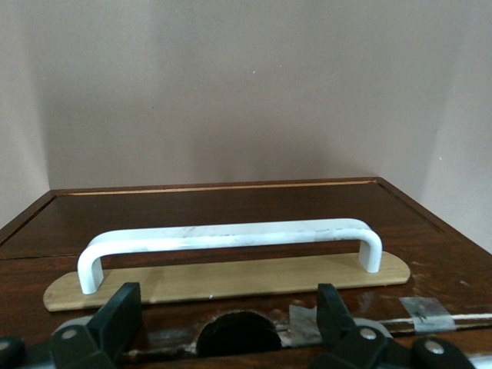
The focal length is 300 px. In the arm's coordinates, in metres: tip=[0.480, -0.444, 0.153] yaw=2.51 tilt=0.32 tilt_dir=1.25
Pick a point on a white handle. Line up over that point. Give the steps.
White handle: at (231, 237)
Spot straight below the gripper: (229, 300)
Error right in the image ≈ 0.003 m
Error up in the image ≈ 0.037 m
Image right, in the arm's axes = (cos(yaw), sin(yaw)) = (cos(2.51), sin(2.51)) = (-0.807, 0.590)
Image up, in the arm's axes = (-sin(yaw), cos(yaw)) = (-0.590, -0.807)
Move = error right * image right + error up * image up = 0.003 * (-0.807, 0.590) + 0.037 * (-0.590, -0.807) = (-0.024, -0.028) m
Target = tip + move = (0.480, -0.444) + (-0.024, -0.028) = (0.456, -0.472) m
Length of the move = sqrt((-0.024)^2 + (-0.028)^2) = 0.037 m
Lined up to begin with (within 0.02 m)? 0.037 >= 0.02, so no
